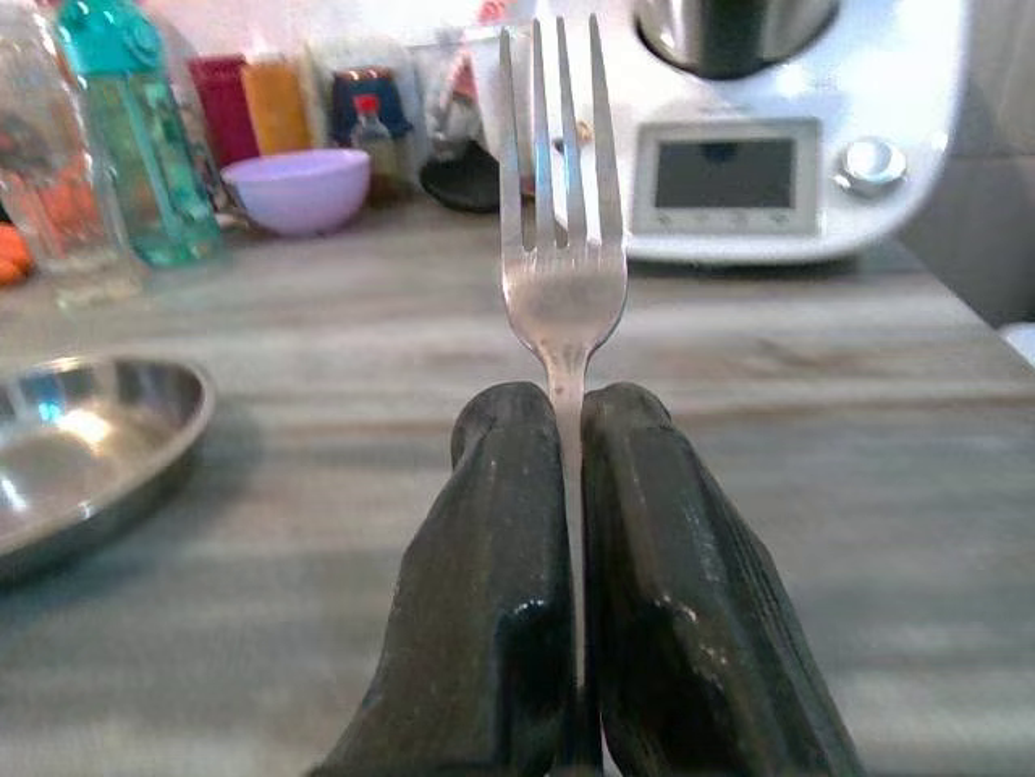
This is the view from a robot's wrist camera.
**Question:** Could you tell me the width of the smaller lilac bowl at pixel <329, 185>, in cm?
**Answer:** 11.4

